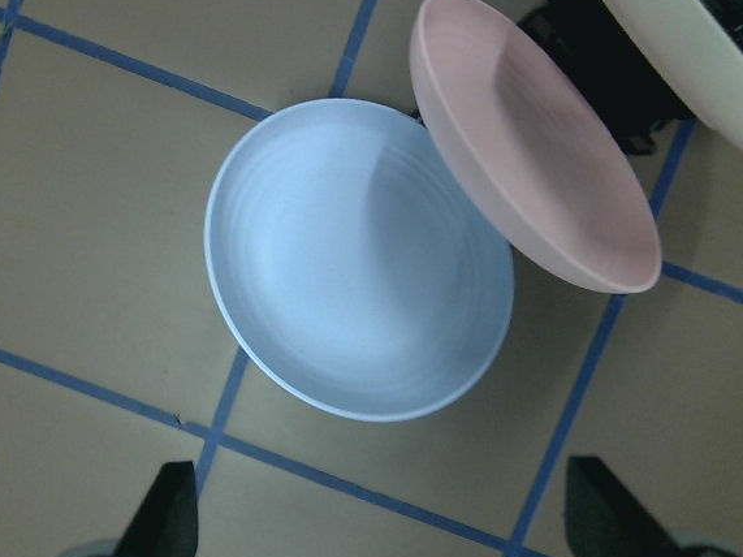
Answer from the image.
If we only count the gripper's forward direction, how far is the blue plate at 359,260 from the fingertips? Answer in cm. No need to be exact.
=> 25 cm.
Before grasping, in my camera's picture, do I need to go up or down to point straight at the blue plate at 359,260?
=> Up.
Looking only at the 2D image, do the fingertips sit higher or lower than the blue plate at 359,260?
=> Lower.
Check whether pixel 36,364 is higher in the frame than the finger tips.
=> Yes.
